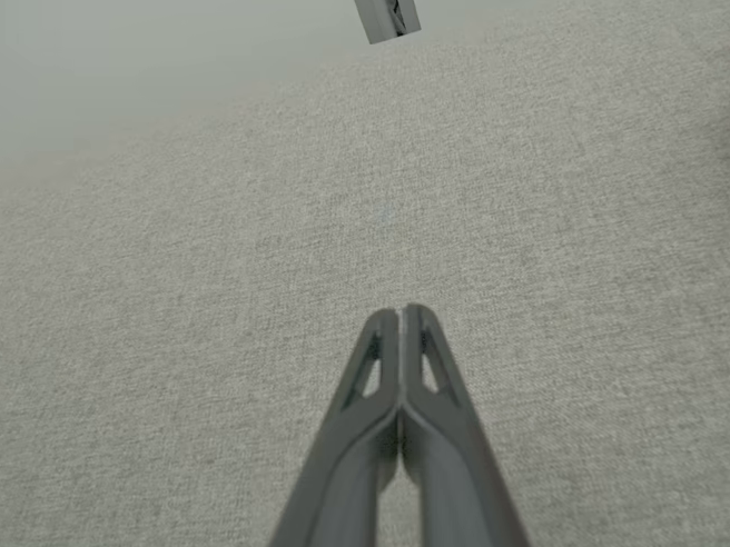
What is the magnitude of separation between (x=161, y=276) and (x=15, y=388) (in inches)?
2.96

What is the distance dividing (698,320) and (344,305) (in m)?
0.112

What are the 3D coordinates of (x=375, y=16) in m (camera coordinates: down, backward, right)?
(-0.311, -0.662, 0.013)

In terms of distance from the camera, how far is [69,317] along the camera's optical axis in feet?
0.854

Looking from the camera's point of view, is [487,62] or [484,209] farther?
[487,62]

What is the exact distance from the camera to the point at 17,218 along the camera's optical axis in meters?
0.374

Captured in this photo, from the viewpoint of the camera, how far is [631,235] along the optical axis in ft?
0.575

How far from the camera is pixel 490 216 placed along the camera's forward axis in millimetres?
204

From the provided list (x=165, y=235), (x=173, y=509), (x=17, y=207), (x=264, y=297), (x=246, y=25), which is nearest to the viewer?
(x=173, y=509)

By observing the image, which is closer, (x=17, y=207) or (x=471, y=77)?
(x=471, y=77)

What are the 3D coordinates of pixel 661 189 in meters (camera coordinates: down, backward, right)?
(-0.029, -0.184, 0.102)

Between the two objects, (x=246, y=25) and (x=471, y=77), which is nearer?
(x=471, y=77)

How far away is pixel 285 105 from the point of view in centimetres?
34.6

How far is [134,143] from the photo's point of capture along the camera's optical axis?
39.4cm

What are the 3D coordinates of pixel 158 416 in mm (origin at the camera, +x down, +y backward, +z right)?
(49, -192, -71)

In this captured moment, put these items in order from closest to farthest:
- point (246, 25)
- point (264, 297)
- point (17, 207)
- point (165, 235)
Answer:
point (264, 297) → point (165, 235) → point (17, 207) → point (246, 25)

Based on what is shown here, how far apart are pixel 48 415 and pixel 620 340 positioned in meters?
0.207

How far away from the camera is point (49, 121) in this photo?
2.498 feet

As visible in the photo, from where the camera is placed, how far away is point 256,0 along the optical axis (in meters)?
0.652

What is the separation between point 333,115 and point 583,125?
0.468 feet

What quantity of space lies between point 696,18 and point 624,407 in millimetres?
222

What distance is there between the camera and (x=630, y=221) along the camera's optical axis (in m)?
0.179

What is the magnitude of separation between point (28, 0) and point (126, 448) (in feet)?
2.249
